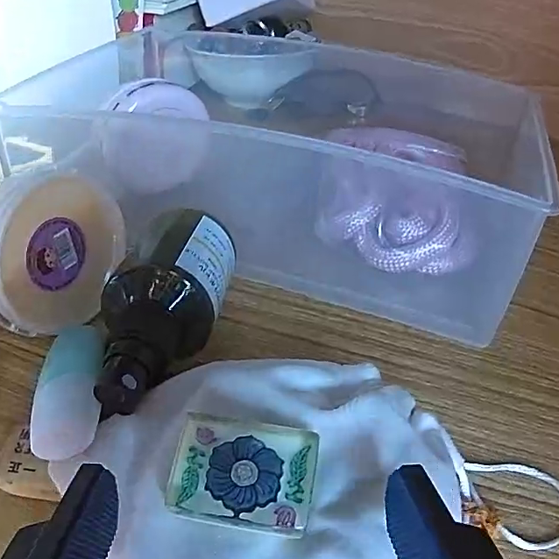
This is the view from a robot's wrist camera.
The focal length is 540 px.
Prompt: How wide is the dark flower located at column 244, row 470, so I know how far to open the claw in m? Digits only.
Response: 0.020

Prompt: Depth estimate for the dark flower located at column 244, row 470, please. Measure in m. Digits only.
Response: 0.128

